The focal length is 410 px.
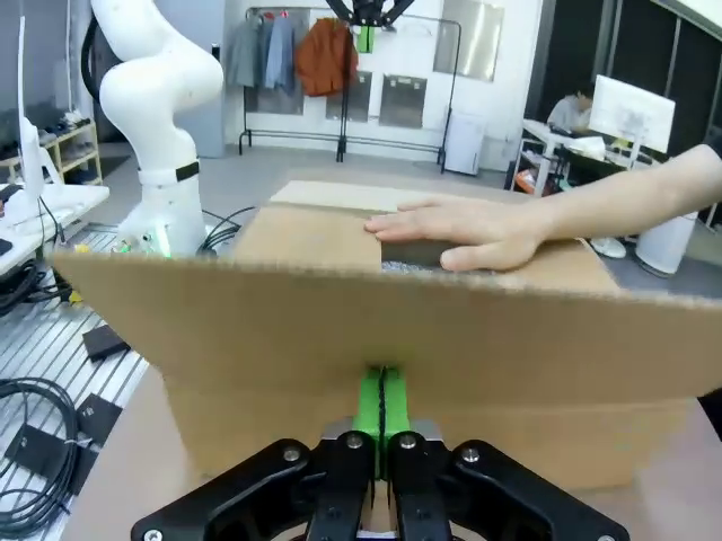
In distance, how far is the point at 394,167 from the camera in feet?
12.500

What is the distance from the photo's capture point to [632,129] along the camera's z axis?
238.4 cm

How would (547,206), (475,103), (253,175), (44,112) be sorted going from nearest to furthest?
(547,206), (44,112), (253,175), (475,103)

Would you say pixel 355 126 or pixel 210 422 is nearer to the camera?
pixel 210 422

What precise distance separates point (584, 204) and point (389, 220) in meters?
0.199

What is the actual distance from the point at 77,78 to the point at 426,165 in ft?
11.060

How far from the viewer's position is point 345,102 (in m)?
3.738

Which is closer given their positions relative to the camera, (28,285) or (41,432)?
(41,432)

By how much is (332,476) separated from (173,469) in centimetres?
23.5

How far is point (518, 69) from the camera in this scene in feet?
11.596

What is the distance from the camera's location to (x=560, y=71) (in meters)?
3.407

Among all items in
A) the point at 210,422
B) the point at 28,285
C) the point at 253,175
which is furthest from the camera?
the point at 253,175

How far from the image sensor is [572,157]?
2.438m

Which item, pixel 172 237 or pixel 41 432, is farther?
pixel 172 237

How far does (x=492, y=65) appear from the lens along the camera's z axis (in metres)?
3.540

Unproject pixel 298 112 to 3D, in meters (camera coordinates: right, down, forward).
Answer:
(-0.653, -1.721, 3.865)

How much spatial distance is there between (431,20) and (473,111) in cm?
102.1

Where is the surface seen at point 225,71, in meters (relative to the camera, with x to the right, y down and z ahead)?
(-1.277, -1.950, 3.289)

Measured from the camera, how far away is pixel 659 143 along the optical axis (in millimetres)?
2347

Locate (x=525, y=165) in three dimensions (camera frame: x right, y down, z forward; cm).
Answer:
(138.4, -99.4, 319.8)

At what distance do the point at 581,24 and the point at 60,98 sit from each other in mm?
4765

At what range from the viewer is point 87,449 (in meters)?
0.381

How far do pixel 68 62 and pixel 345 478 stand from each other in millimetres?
3556
